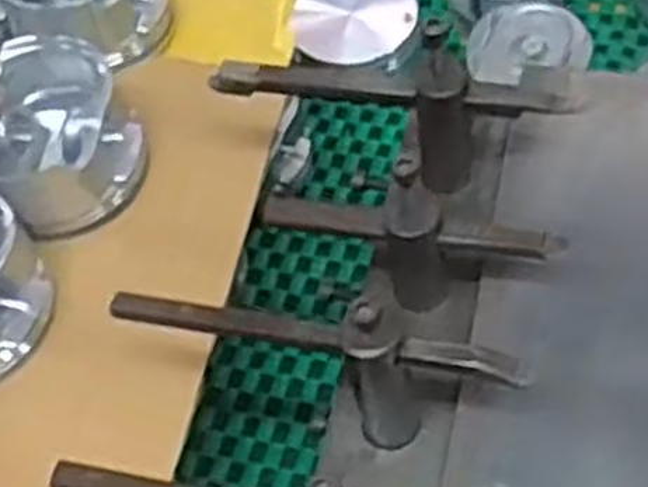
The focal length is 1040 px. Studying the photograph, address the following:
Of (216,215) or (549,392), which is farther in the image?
(216,215)

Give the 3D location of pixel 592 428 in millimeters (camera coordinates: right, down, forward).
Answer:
(99, 68, 377)

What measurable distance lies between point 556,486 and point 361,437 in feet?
0.250

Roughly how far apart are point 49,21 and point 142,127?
79mm

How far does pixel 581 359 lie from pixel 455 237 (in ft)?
0.228

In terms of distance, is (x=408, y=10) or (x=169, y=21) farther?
(x=408, y=10)

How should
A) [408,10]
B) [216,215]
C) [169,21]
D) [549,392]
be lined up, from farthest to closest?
[408,10]
[169,21]
[216,215]
[549,392]

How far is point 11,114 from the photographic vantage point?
0.501 metres

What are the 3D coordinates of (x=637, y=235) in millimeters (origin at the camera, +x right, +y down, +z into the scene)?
(128, -3, 418)

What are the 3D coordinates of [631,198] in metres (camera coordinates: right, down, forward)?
(0.128, -0.019, 0.426)

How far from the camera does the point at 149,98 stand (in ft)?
1.746

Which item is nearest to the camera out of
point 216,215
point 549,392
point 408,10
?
point 549,392

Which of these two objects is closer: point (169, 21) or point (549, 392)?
point (549, 392)

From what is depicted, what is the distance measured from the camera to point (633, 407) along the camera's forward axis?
37.9cm

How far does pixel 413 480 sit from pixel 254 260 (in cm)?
26.0

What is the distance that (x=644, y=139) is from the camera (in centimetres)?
43.9

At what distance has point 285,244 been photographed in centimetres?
62.1

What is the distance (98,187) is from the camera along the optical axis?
478 mm

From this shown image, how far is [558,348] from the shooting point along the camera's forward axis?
397 millimetres

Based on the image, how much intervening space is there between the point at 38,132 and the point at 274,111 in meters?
0.111

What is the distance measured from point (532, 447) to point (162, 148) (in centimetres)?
23.7

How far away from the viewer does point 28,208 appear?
0.486m

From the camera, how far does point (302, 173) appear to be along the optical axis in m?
0.639
